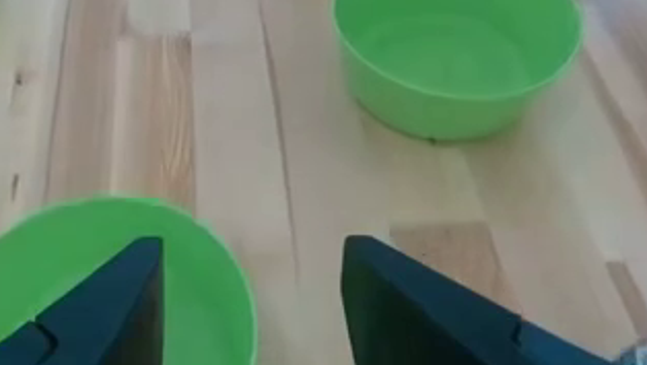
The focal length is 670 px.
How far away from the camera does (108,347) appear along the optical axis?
0.07 metres

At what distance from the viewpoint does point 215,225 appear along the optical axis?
31.6 centimetres

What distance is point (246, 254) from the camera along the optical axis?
308 millimetres

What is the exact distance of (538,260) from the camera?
31.9 centimetres

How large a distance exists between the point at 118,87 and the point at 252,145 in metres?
0.09

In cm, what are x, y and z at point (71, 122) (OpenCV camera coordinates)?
(-13.8, -3.3, 34.7)

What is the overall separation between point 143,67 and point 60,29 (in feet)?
0.22

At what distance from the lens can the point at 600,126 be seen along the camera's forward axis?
368 millimetres

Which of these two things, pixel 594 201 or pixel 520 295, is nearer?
pixel 520 295

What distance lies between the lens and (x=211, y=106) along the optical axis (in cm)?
36.1

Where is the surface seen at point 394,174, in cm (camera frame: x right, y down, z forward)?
(3.3, -0.4, 34.2)

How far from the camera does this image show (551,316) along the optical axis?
0.30 meters

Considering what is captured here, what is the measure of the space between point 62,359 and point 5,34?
15.03 inches

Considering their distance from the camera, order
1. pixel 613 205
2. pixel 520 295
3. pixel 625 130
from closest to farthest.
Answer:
1. pixel 520 295
2. pixel 613 205
3. pixel 625 130

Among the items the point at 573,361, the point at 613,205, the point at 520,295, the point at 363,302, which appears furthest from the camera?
the point at 613,205

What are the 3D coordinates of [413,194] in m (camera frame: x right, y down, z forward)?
(0.041, 0.006, 0.335)

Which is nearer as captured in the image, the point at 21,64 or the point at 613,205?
the point at 613,205

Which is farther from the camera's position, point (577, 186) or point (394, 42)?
point (394, 42)

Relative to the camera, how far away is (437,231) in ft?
1.06

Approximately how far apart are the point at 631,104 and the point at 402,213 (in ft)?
0.47

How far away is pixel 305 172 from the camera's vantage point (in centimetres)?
33.8

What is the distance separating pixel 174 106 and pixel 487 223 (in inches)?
6.68

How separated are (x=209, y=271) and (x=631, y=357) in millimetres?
150
